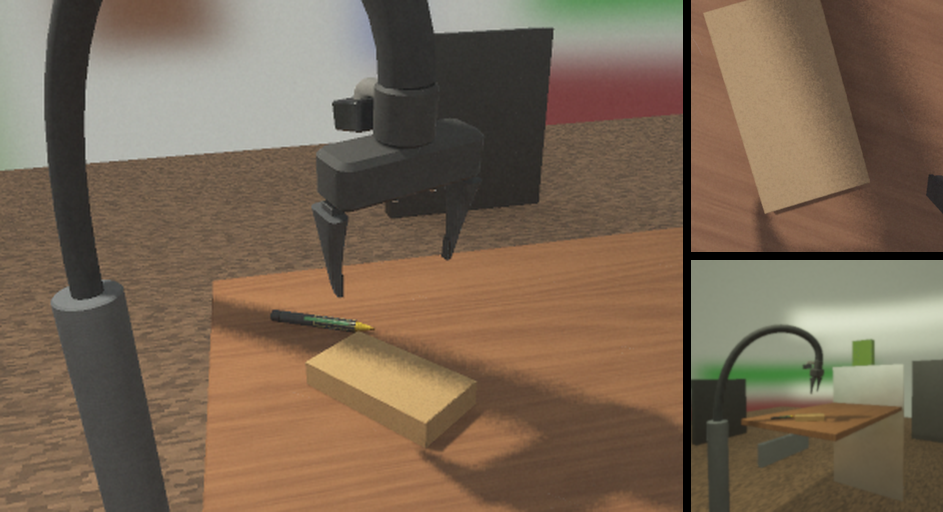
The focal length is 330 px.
**Question:** If I'm looking through this camera, how far away is the box located at <787, 96>? Roughly is fine.
**Answer:** About 0.23 meters from the camera.

**Question:** Estimate depth: the spot at pixel <902, 131>. Roughly is fine.
**Answer:** Depth: 0.27 meters.

**Question:** For my depth test, please say which of the spot at pixel <760, 45> and the spot at pixel <909, 36> is the farther object.
**Answer:** The spot at pixel <909, 36> is more distant.

**Question:** Depth-wise, the spot at pixel <885, 233> or the spot at pixel <715, 24>: which comes first?
**Answer:** The closer one is the spot at pixel <715, 24>.

**Question:** camera to the spot at pixel <703, 68> distance pls
Roughly is fine.
**Answer:** Maybe 0.24 meters.

**Question:** What is the depth value of the spot at pixel <904, 213>? Roughly is fine.
**Answer:** The camera is 0.28 meters from the spot at pixel <904, 213>.

**Question:** Say how far the box located at <787, 96> is from the spot at pixel <760, 45>. Roughly is fine.
**Answer:** Close to 0.04 meters.

